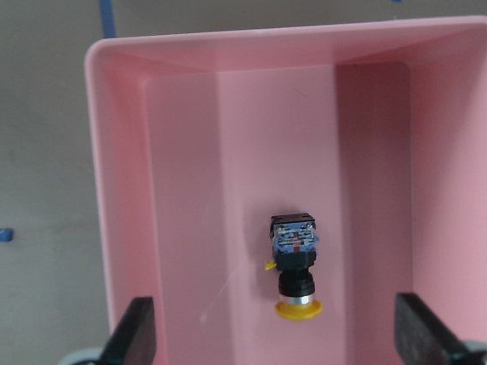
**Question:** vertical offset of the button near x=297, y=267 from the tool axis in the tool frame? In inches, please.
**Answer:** Down by 1.5 in

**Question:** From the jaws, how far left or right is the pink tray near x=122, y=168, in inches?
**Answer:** Left by 3.7 in

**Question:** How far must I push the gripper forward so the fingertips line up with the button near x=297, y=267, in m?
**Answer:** ~0.143 m

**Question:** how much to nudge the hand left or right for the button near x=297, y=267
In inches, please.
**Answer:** Right by 1.2 in

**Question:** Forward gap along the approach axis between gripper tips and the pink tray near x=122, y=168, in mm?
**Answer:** ~108 mm

